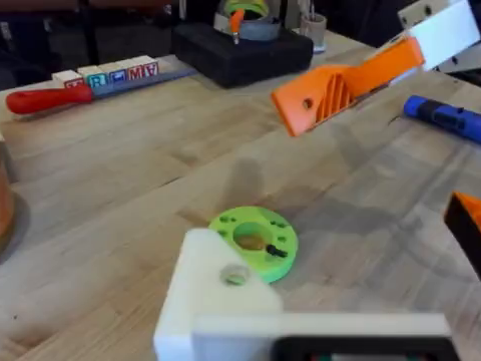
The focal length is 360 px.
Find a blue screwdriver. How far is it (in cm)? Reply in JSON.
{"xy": [464, 122], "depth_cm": 60.4}
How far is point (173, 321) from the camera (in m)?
0.10
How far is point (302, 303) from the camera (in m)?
0.32
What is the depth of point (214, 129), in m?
0.53
